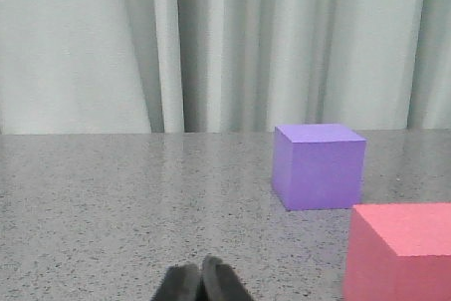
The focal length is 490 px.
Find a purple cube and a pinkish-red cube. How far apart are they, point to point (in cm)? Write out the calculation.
Purple cube: pixel (318, 160), depth ≈ 39.6 cm
Pinkish-red cube: pixel (430, 280), depth ≈ 22.3 cm
Gap across the image ≈ 6.3 cm
Depth gap = 39.6 - 22.3 = 17.3 cm
Distance = √(gap across the image² + depth gap²) = √(6.3² + 17.3²) = 18.4 cm
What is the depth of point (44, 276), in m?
0.313
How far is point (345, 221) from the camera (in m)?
0.389
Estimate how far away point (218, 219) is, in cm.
39.4
